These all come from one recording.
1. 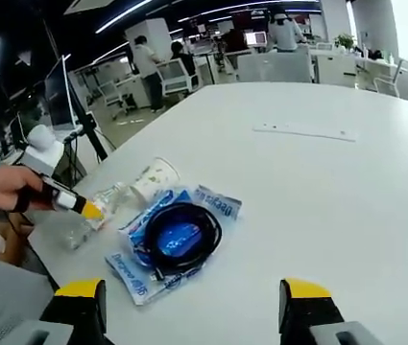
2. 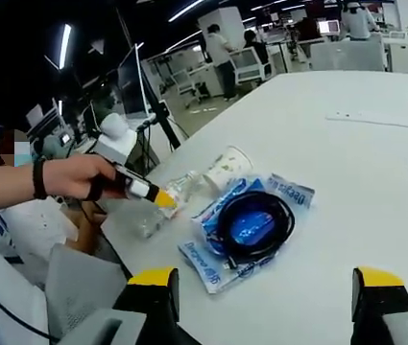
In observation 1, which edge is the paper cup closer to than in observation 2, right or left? left
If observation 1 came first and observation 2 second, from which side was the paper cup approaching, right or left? left
